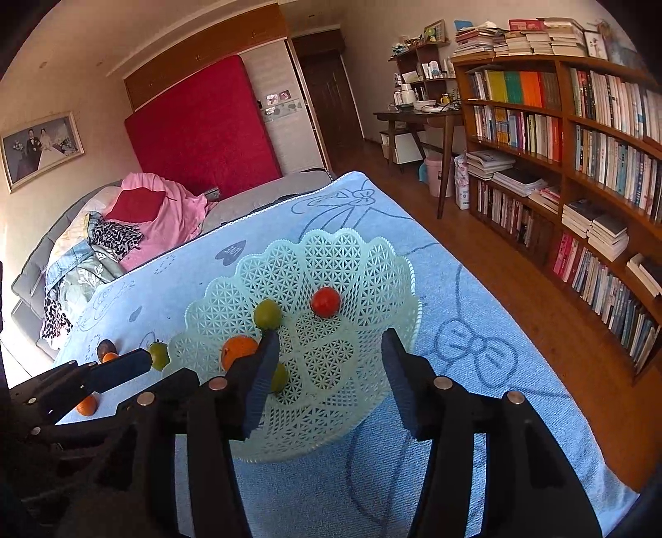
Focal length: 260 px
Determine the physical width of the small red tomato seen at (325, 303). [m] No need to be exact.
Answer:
0.03 metres
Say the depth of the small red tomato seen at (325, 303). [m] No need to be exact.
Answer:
0.23 metres
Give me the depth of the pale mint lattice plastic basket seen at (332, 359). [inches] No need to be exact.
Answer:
8 inches
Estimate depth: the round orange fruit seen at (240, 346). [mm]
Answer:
200 millimetres
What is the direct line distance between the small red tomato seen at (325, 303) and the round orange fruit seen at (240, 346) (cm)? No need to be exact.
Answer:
8 centimetres
